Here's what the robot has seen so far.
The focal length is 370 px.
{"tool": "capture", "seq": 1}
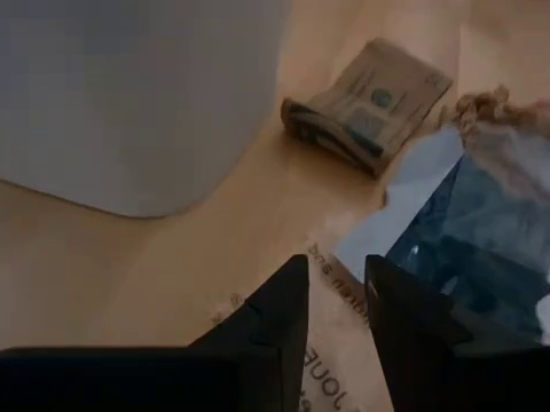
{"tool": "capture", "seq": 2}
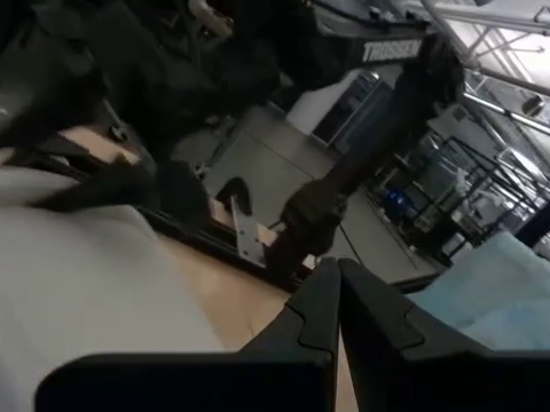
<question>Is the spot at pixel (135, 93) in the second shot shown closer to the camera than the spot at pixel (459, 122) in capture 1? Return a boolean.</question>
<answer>False</answer>
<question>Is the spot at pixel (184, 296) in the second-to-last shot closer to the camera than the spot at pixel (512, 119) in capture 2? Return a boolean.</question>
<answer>True</answer>
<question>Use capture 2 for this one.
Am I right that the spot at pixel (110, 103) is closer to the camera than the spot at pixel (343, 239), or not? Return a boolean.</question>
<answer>True</answer>
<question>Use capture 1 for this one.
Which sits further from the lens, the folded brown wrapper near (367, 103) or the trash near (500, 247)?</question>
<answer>folded brown wrapper</answer>
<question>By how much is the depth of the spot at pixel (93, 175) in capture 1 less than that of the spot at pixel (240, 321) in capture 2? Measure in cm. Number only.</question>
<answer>30.4</answer>
